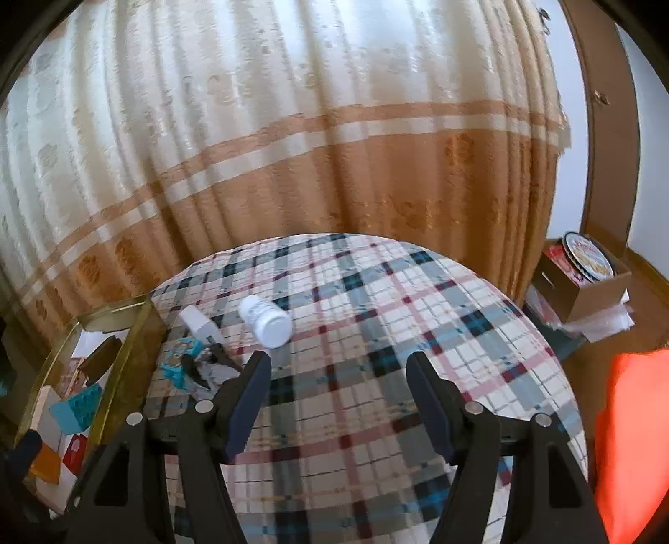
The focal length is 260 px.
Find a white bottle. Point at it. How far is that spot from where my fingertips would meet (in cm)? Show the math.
Where the fingertips would meet: at (339, 359), depth ≈ 12.9 cm
White bottle: at (272, 324), depth ≈ 20.8 cm
Forward = object depth - fingertip depth = 20.8 - 12.9 = 7.9 cm
Right of the fingertips ≈ -5.5 cm
Down from the fingertips ≈ -0.7 cm
Total distance = √(forward² + right² + down²) = √(7.9² + (-5.5)² + (-0.7)²) = 9.7 cm
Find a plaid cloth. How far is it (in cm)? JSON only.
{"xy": [340, 461], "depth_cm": 13.1}
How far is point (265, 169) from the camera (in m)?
0.38
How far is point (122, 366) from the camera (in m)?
0.17
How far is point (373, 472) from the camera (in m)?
0.12
